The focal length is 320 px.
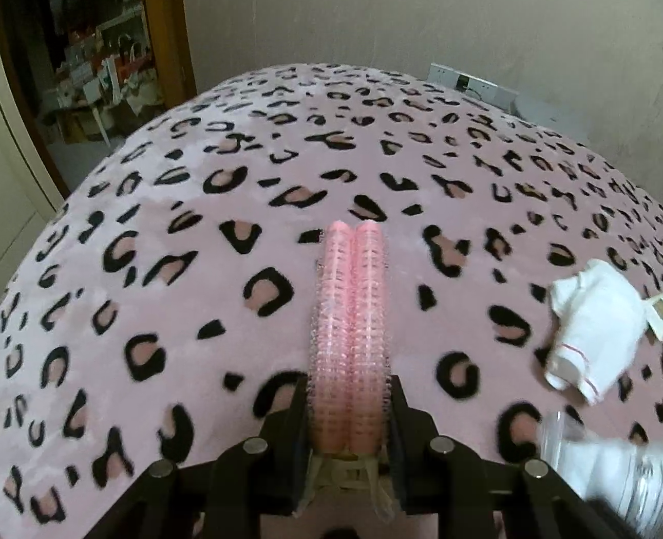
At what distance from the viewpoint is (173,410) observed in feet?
0.488

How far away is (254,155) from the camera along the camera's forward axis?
0.886 feet

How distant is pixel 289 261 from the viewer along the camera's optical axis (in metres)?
0.202

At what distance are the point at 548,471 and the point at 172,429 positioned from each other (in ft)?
0.570

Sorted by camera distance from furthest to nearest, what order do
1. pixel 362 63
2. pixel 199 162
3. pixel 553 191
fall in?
pixel 362 63 > pixel 553 191 > pixel 199 162

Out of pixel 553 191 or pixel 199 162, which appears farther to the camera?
pixel 553 191

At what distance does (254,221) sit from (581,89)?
1194 mm

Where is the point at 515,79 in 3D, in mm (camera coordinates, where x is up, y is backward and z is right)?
(688, -824, 621)

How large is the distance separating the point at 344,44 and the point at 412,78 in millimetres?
742

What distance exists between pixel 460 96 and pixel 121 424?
0.598 metres

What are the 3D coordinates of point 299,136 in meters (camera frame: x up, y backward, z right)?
(0.134, -0.298, -0.033)

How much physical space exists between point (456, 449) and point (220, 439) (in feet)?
0.411

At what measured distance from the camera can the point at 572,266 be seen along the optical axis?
21.7 cm

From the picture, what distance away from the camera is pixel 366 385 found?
9.1 centimetres

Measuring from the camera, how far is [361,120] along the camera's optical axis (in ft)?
1.122

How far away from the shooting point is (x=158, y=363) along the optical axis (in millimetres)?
163

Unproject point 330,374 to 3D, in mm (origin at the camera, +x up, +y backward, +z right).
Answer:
(-32, -93, 0)

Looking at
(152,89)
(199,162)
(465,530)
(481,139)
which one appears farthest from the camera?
(152,89)

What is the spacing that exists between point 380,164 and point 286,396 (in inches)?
8.19

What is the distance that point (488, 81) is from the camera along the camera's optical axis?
0.877 metres

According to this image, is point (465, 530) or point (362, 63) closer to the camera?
point (465, 530)

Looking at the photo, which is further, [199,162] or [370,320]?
[199,162]

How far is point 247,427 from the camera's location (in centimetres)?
14.7
